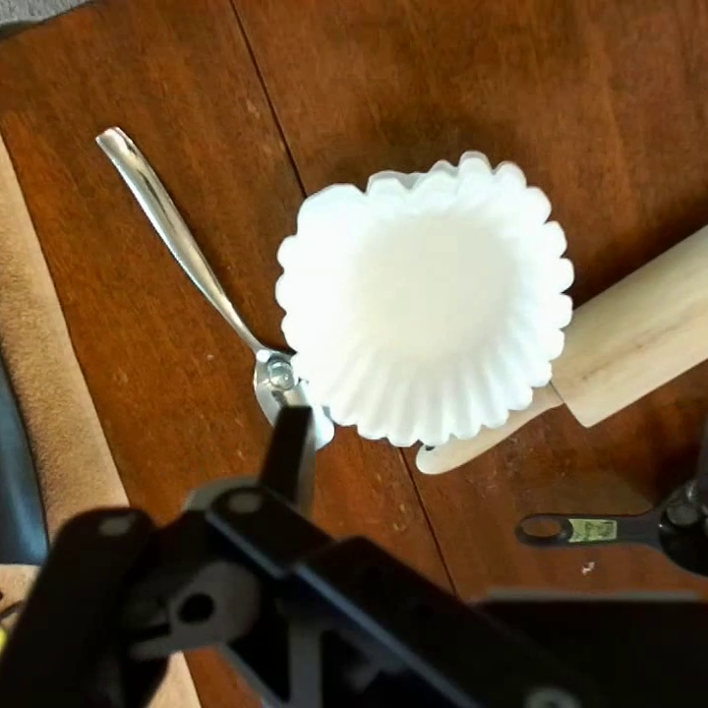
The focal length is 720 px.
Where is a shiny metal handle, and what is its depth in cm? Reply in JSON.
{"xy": [142, 180], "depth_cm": 38.1}
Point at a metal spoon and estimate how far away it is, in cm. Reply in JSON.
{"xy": [277, 384], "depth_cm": 42.1}
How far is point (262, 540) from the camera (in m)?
0.106
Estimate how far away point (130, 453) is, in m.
0.453
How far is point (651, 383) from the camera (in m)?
0.365
